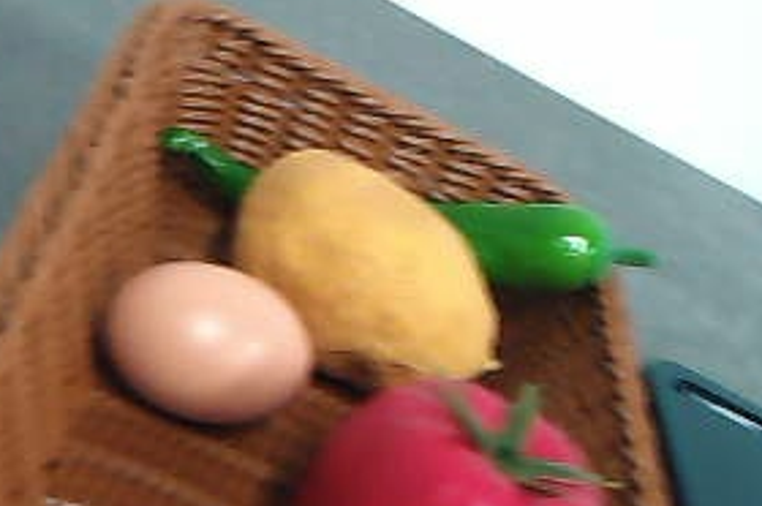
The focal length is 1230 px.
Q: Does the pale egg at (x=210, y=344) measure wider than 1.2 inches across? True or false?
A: true
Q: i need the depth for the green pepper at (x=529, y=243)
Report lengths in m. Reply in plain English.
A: The z-distance from the camera to the green pepper at (x=529, y=243) is 0.432 metres.
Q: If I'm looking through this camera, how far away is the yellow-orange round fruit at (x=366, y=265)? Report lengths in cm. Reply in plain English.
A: The yellow-orange round fruit at (x=366, y=265) has a depth from the camera of 36.8 centimetres.
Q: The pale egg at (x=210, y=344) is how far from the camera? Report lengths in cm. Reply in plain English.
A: From where the picture was taken, the pale egg at (x=210, y=344) is about 33.1 centimetres away.
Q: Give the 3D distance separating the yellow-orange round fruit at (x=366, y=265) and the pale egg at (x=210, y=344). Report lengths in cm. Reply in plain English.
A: distance from the yellow-orange round fruit at (x=366, y=265) to the pale egg at (x=210, y=344) is roughly 5.9 centimetres
